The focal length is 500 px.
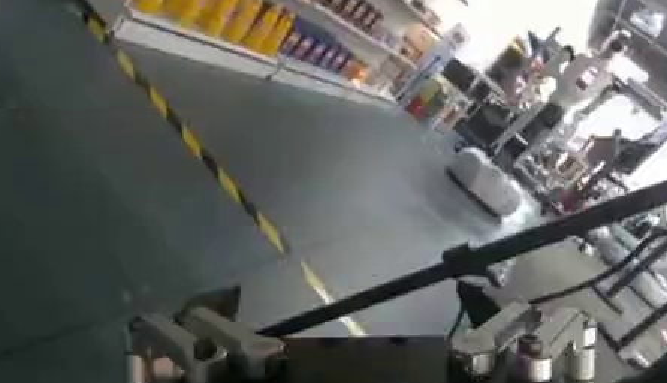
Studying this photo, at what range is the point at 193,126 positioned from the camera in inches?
60.05

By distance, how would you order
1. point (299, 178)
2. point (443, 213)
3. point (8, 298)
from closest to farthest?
point (8, 298)
point (299, 178)
point (443, 213)

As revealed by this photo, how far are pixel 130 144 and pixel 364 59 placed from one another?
247.4 cm

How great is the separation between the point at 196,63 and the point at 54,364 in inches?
61.40

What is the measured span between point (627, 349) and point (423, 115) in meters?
2.714

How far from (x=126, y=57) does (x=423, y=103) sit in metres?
3.541

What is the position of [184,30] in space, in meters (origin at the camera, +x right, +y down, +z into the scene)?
(-0.557, -0.600, 1.823)

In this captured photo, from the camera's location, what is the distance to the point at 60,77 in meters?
1.236

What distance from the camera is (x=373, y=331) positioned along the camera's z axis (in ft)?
4.227

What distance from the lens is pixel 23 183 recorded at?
86.9 centimetres

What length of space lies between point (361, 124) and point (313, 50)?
654mm

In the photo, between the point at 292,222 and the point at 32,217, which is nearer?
the point at 32,217

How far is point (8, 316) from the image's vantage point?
66.5 cm

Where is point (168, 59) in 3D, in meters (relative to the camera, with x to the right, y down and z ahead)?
(-0.616, -0.493, 1.822)

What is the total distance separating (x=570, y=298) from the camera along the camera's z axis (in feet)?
10.447

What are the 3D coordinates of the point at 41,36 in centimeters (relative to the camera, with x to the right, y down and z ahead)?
(-80.8, -42.7, 133.7)

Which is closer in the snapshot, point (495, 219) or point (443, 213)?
point (443, 213)

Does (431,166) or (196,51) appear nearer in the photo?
(196,51)

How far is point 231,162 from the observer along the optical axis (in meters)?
1.504

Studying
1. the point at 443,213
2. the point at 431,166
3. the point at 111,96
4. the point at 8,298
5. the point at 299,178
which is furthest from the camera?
the point at 431,166

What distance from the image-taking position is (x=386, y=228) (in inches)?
78.22

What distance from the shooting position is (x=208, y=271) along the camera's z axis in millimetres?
1032

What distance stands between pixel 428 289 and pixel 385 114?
2.693m
